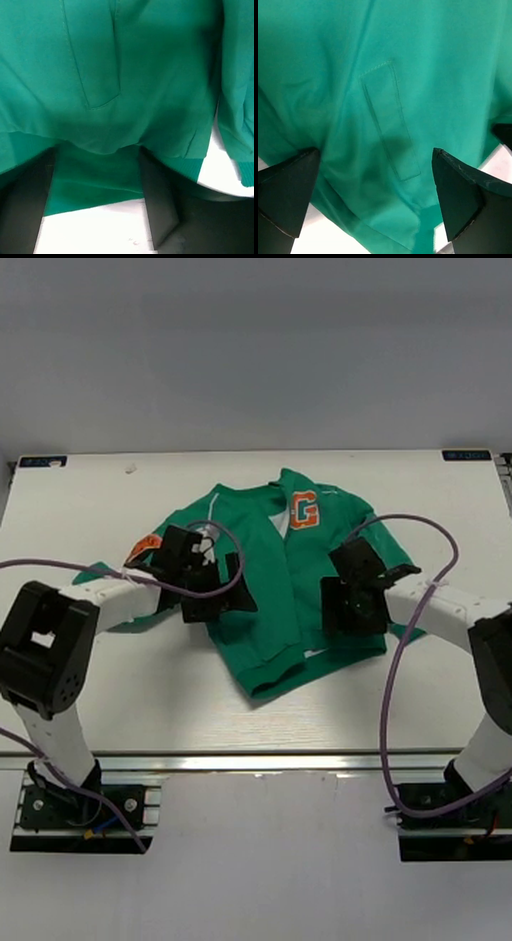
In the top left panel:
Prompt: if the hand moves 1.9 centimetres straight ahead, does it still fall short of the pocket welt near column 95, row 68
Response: Yes

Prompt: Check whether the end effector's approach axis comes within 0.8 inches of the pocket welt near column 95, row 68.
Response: No

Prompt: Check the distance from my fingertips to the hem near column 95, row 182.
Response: 29 millimetres

